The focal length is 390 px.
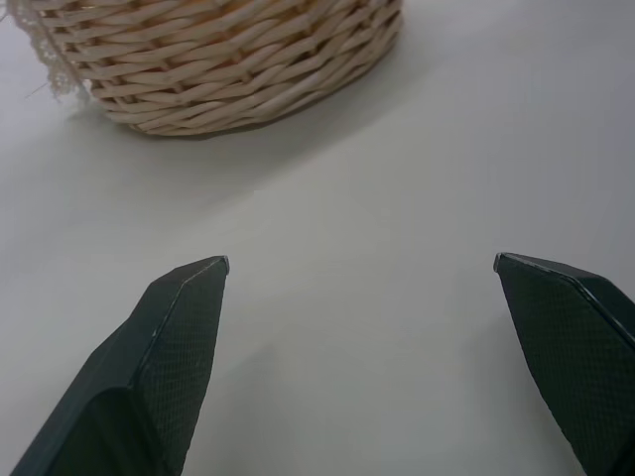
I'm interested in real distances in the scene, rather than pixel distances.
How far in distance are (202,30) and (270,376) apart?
0.143 metres

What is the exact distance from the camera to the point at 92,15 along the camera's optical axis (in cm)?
17.0

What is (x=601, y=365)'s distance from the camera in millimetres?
65

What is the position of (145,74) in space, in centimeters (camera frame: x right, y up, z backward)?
(-8.3, 8.0, -18.7)

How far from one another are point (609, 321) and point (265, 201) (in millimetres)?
132

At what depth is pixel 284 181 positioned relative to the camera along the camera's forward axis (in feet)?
0.583

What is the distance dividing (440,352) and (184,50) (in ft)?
0.530

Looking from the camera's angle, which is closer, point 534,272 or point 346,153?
point 534,272

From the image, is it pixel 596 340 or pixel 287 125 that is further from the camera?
pixel 287 125

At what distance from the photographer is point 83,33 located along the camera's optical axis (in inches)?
7.01

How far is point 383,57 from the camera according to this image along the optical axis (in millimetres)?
230

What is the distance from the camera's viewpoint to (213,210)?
0.173 m

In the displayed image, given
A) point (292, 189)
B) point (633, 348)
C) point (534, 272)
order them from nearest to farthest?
point (633, 348) → point (534, 272) → point (292, 189)

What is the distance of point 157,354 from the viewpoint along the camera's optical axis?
0.062 meters

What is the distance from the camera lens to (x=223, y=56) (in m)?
0.173

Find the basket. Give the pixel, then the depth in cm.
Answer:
[228,69], 17.6 cm

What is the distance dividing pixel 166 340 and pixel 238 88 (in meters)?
0.147

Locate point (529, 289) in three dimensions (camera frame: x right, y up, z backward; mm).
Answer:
(47, -11, -87)
